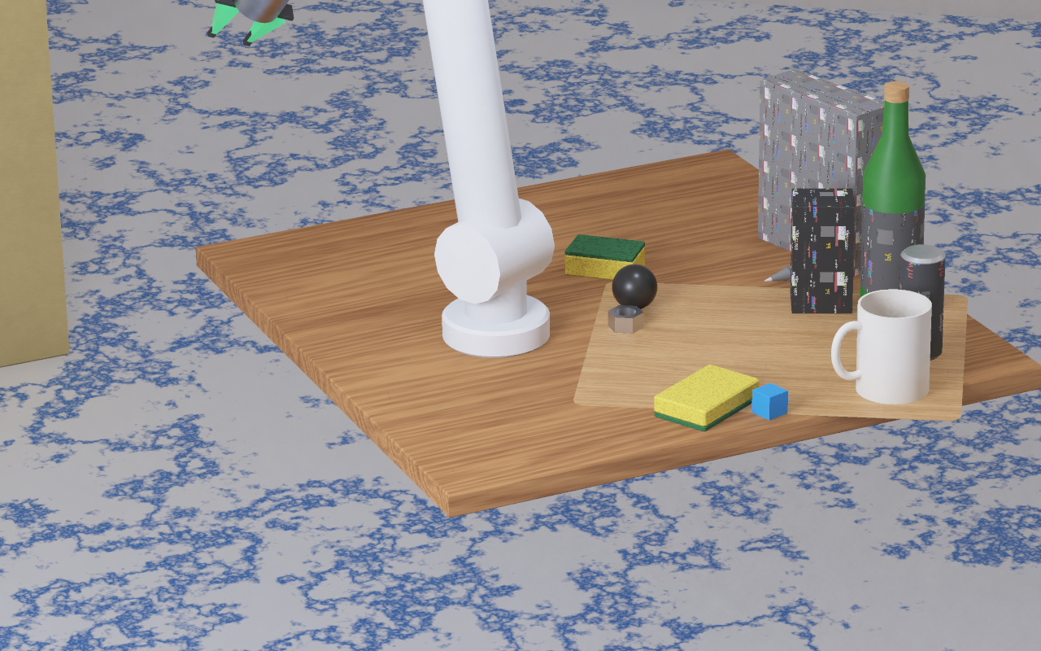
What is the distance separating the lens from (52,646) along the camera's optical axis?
557.0cm

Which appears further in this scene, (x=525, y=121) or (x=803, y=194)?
(x=525, y=121)

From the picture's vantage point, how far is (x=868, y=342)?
175.15 inches

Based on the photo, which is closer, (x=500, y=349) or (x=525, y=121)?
(x=500, y=349)

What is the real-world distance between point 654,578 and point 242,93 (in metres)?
2.27

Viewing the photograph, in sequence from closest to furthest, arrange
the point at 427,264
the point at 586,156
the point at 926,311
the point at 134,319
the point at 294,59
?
the point at 926,311
the point at 427,264
the point at 134,319
the point at 586,156
the point at 294,59

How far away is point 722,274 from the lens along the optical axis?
482.9 centimetres

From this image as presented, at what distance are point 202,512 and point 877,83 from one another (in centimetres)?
226.3

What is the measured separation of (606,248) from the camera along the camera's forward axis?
4.82m

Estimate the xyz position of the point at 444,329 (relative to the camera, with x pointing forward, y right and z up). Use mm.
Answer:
(4634, -93, -5)

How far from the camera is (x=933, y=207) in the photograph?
7089 mm

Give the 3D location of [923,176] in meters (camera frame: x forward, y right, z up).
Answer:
(4.616, 0.489, 0.181)

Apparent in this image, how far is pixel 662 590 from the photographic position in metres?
5.71

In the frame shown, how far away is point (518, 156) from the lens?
7355mm

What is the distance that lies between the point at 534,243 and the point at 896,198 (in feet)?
1.45

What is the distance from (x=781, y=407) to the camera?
14.552 feet

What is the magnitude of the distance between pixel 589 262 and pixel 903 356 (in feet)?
1.74
